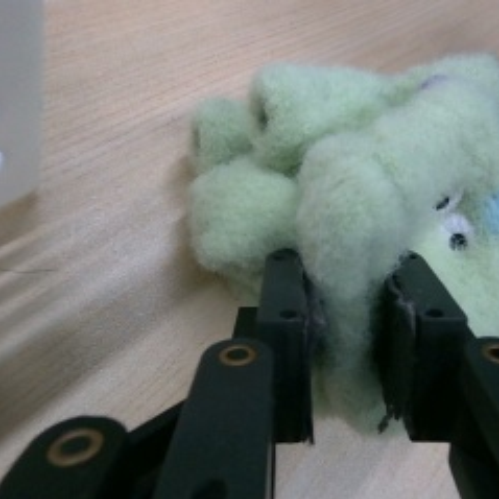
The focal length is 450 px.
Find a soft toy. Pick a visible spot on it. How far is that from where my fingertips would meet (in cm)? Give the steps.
Where the fingertips would meet: pixel (346, 276), depth ≈ 11.2 cm
Soft toy: pixel (355, 168), depth ≈ 8.0 cm
Ahead = object depth − fingertip depth = 8.0 − 11.2 = -3.2 cm
Right of the fingertips ≈ -0.1 cm
Down from the fingertips ≈ -2.1 cm
Total distance = √(ahead² + right² + down²) = √((-3.2)² + (-0.1)² + (-2.1)²) = 3.8 cm
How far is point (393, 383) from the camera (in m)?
0.080
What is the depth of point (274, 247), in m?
0.094
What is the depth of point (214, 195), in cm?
9.6
